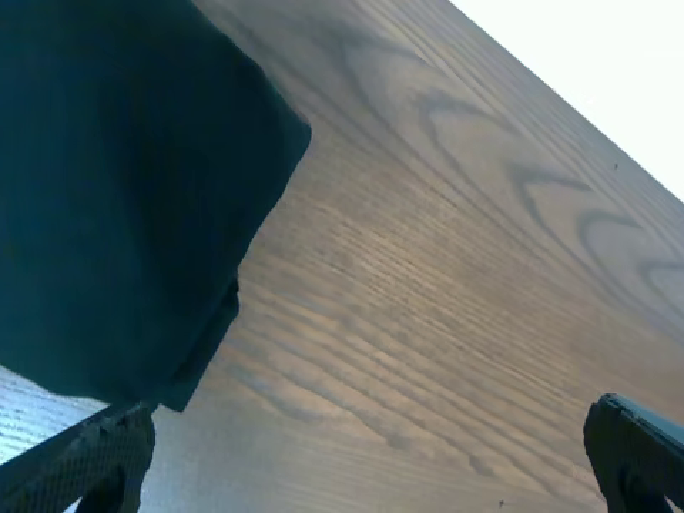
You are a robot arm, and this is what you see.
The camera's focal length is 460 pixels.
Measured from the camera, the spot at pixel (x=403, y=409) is 0.346 metres away.
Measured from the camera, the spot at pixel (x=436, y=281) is 0.364 metres away.
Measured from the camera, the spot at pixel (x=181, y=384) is 0.272 metres away.
